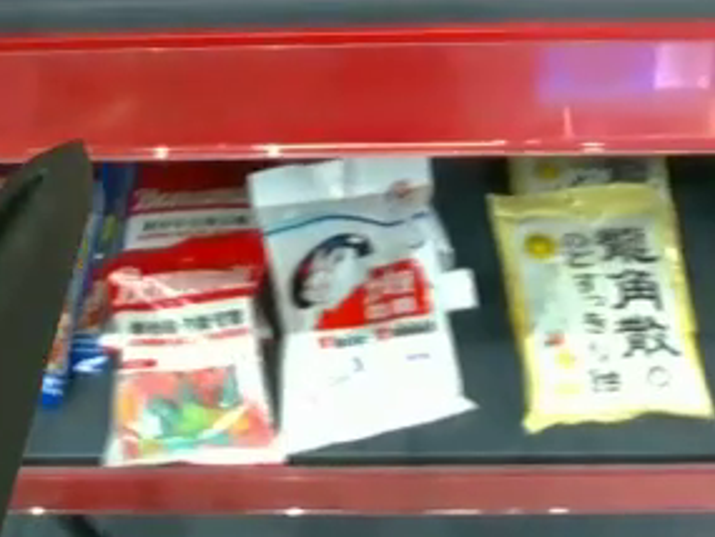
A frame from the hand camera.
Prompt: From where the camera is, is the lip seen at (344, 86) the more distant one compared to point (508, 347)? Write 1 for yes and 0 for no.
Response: 0

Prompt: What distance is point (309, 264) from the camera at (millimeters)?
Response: 618 millimeters or so.

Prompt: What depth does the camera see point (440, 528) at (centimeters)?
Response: The camera is 95.3 centimeters from point (440, 528).

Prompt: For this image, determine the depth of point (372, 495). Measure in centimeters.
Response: Roughly 60.5 centimeters from the viewpoint.

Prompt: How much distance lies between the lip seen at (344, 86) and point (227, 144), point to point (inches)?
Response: Close to 1.6 inches.

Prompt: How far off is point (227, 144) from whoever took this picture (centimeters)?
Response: 24.7 centimeters or so.

